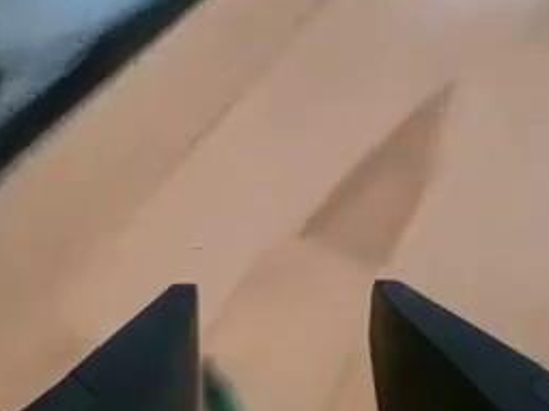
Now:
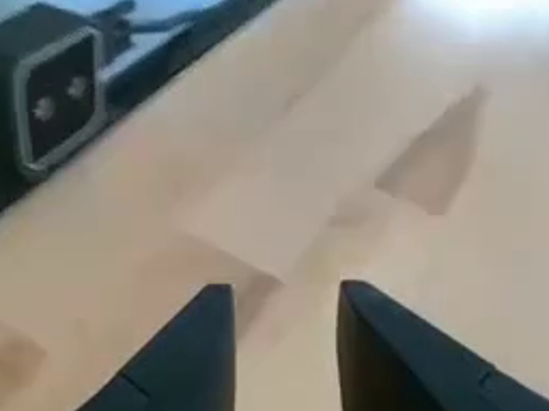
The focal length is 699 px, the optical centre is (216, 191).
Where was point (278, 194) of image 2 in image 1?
[177, 257]
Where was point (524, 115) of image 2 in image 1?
[504, 109]
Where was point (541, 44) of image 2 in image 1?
[535, 9]
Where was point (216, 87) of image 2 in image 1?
[120, 116]
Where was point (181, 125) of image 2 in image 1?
[71, 174]
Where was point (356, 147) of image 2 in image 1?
[284, 179]
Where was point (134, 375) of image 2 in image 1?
on the gripper
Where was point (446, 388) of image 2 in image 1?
on the gripper
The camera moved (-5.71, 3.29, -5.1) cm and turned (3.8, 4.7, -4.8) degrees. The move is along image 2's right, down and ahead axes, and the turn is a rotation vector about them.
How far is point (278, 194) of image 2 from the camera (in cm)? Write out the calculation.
Same point in image 1: (177, 257)
Lens distortion: small
Without the rotation = (177, 257) rotated by (-3.8, -4.7, 4.8) degrees = (111, 299)
Disparity in x = 111 - 278 = -167 px
Pixels from centre = 111 - 216 = -105 px
Depth = (focal length * move right - pixels from centre * move ahead) / disparity = (699 * (-5.71) - (-105) * (-5.1)) / (-167) = (-3991.29 - 535.5) / (-167) = -4526.79 / (-167) = 27.1 cm
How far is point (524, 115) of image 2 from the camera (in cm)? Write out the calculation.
Same point in image 1: (504, 109)
Lens distortion: small
Without the rotation = (504, 109) rotated by (-3.8, -4.7, 4.8) degrees = (442, 179)
Disparity in x = 442 - 524 = -82 px
Pixels from centre = 442 - 216 = 226 px
Depth = (focal length * move right - pixels from centre * move ahead) / disparity = (699 * (-5.71) - 226 * (-5.1)) / (-82) = (-3991.29 - (-1152.6)) / (-82) = -2838.69 / (-82) = 34.6 cm
